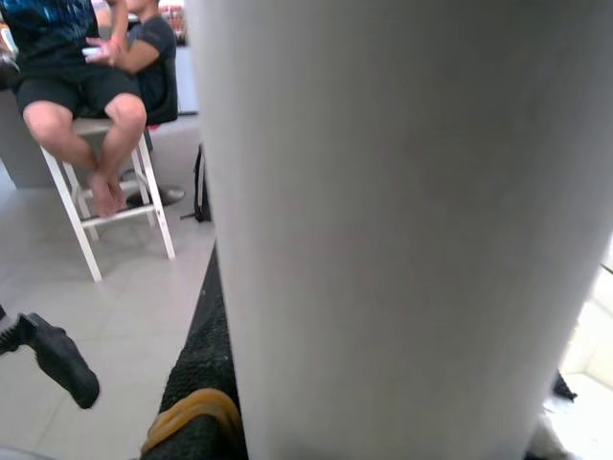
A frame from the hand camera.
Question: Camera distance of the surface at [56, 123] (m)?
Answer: 1.206 metres

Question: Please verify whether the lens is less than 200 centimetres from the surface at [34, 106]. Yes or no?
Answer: Yes

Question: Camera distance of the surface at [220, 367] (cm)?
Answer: 6.8 centimetres

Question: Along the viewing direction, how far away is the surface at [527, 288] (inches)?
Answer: 1.9 inches

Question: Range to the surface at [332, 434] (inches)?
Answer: 2.4 inches

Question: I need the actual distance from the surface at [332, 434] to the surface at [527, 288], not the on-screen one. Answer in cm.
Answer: 3.7 centimetres

